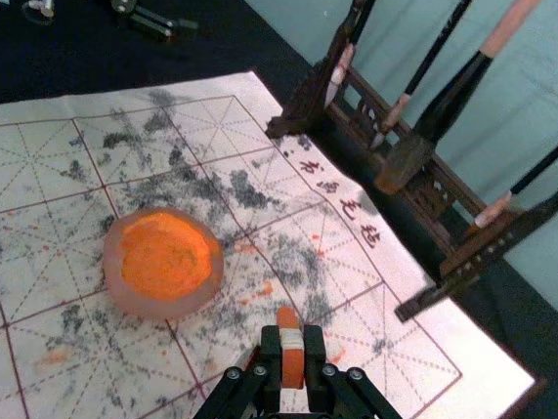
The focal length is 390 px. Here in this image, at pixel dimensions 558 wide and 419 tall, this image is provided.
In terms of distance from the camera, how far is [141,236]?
31.6 cm

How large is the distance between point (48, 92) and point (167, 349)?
31.3 cm

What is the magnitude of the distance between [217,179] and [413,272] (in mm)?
220

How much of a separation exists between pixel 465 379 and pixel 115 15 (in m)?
0.439

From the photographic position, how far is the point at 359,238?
38.9 centimetres

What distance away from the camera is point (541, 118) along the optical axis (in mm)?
374

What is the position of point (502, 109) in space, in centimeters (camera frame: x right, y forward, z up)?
(23.2, 40.1, 10.3)

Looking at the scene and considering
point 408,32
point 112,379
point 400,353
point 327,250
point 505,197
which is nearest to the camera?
point 112,379

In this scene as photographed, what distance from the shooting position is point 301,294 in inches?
13.11

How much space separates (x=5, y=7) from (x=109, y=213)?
1.177ft

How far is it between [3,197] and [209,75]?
29.1 cm

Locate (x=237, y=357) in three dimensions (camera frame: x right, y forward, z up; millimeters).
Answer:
(-31, 285, -111)

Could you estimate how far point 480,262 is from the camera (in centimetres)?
30.4

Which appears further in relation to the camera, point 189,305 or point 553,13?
point 553,13

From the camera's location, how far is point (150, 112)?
0.435 metres

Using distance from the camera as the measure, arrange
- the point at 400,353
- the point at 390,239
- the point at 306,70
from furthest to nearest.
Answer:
the point at 306,70 → the point at 390,239 → the point at 400,353

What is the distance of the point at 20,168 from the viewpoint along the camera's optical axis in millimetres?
339

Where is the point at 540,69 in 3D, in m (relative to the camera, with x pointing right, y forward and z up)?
(0.247, 0.364, 0.132)

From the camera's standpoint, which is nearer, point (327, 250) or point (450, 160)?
point (327, 250)

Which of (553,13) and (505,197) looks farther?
(553,13)

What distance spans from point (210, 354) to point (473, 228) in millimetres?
227

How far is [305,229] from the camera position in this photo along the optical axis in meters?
0.375

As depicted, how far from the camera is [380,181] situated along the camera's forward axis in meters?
0.361
